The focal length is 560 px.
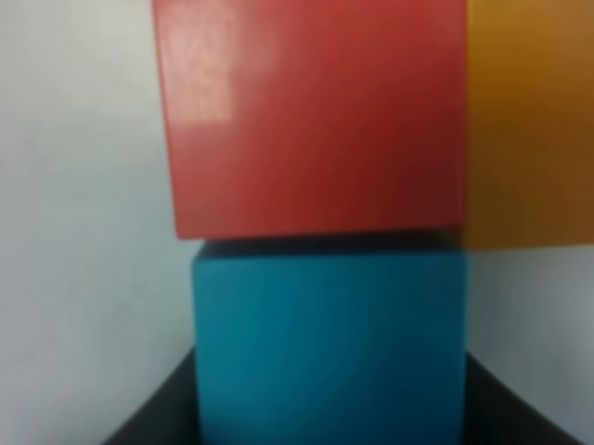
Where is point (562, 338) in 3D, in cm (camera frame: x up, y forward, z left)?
(-2.2, 11.0, -5.2)

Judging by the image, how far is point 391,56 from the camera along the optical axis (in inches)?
2.93

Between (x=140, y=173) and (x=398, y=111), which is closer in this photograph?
(x=398, y=111)

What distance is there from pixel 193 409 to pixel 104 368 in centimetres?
3.0

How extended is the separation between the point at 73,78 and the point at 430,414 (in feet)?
0.271

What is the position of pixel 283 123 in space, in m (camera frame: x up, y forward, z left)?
(0.014, 0.076, 0.002)

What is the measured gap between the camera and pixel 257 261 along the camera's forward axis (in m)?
0.081

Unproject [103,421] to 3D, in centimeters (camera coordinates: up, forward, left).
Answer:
(-3.9, 11.3, 3.8)

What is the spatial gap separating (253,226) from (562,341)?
0.069 metres

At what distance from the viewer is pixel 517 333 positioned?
4.33 inches

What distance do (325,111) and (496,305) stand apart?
5.8cm

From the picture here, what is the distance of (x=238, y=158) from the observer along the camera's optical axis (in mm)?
77

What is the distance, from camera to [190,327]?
111 mm

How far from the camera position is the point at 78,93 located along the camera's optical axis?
10.1 centimetres

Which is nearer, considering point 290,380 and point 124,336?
point 290,380

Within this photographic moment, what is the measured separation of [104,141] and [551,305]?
91 mm

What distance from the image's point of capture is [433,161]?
0.255 ft

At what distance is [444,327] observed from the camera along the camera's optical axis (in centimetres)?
8.2

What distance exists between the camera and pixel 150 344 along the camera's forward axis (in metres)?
0.111

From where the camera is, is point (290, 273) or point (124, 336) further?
point (124, 336)
